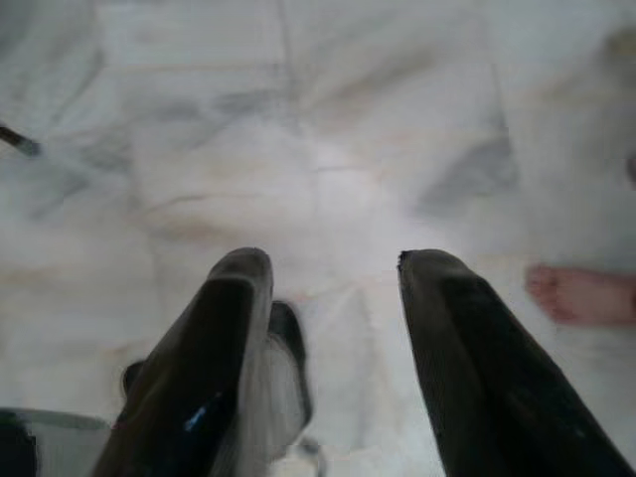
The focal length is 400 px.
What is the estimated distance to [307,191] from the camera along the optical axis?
641mm

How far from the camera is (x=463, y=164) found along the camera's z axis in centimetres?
62.9

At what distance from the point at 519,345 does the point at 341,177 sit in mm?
590

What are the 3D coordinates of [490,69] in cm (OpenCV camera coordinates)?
(28.3, -26.5, 64.5)

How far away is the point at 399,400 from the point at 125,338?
0.448 metres

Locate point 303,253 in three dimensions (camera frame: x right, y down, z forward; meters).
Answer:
(-0.019, 0.034, 0.635)

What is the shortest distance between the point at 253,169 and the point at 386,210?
0.222 metres

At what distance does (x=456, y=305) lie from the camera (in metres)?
0.069

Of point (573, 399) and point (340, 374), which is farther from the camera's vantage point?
point (340, 374)

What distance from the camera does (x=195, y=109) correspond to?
66.0 cm

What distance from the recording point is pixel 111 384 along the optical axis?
64.4 centimetres

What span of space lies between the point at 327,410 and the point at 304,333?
12.5cm

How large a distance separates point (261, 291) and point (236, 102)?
2.067ft

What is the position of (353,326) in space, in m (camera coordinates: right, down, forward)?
(0.058, 0.146, 0.624)

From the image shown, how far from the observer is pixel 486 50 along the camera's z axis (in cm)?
64.8

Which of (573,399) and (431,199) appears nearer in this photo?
(573,399)

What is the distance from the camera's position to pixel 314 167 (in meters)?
0.642

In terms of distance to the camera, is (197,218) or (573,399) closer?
(573,399)

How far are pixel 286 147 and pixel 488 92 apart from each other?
1.103 ft

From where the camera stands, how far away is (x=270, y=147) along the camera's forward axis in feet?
2.126

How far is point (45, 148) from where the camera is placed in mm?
680
